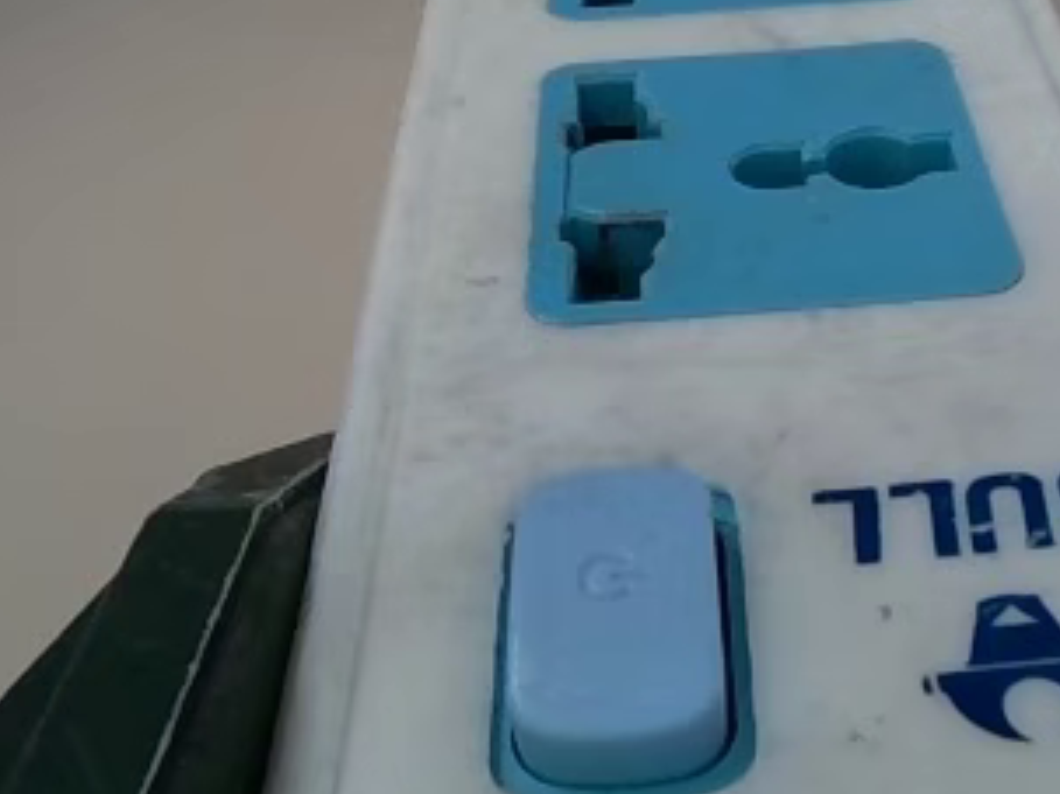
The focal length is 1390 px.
<question>Suppose the pale blue switch and the power strip swapped positions. From the camera's view, which side of the power strip would the pale blue switch sit on, right or left?</question>
<answer>Right.</answer>
<question>To increase the gap between the power strip and the pale blue switch by moving only the power strip, do I sweep it right or left in the image?</question>
<answer>Right.</answer>
